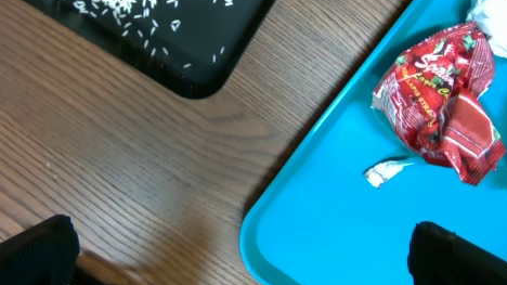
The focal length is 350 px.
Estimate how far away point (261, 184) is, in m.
0.31
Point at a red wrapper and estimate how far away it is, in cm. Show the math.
Position in the image: (436, 80)
Endpoints: (410, 48), (499, 158)
Apparent size = √((499 − 410)² + (158 − 48)²) = 141 px
True size ≈ 11.0 cm
Depth = focal length × true size ÷ apparent size = 350 × 11.0 ÷ 141 = 27.3 cm
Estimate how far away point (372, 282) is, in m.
0.32
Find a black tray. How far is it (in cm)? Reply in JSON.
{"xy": [191, 66], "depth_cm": 29.0}
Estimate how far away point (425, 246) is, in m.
0.09
